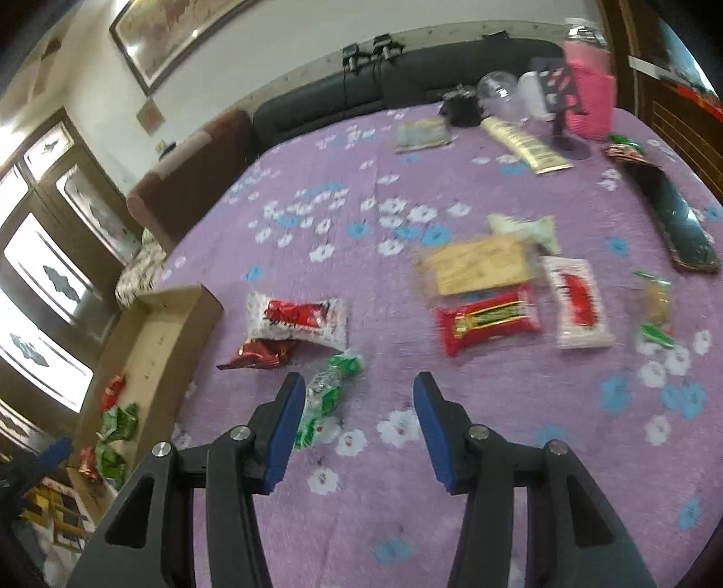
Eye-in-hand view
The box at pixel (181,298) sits 28 cm from the camera.
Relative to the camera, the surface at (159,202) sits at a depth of 101 cm.
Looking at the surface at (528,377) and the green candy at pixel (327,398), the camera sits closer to the surface at (528,377).
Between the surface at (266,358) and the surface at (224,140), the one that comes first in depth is the surface at (266,358).
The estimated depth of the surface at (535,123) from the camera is 29 cm.
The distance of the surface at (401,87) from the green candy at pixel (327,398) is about 139 cm.
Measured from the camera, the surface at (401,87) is 100 cm away.
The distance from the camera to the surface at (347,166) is 38 cm.
